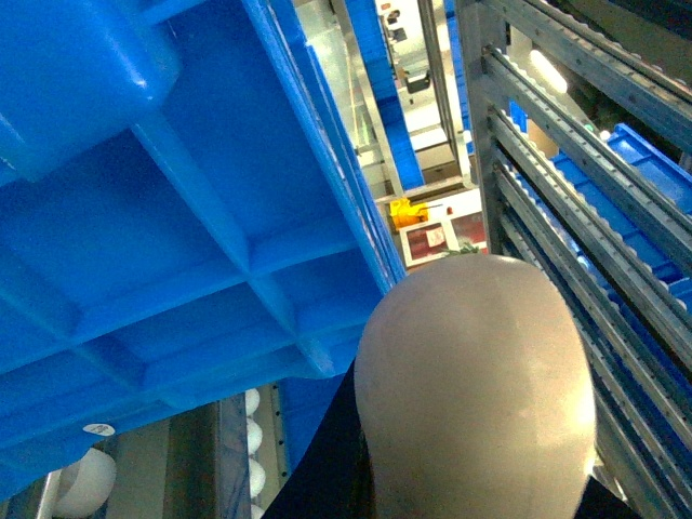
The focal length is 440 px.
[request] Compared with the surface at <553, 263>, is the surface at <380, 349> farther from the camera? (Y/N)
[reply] N
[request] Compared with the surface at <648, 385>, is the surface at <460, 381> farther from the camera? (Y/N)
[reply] N
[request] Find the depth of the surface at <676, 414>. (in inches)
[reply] 27.6
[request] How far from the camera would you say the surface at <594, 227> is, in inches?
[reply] 28.7
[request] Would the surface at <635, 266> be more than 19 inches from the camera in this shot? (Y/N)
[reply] Y
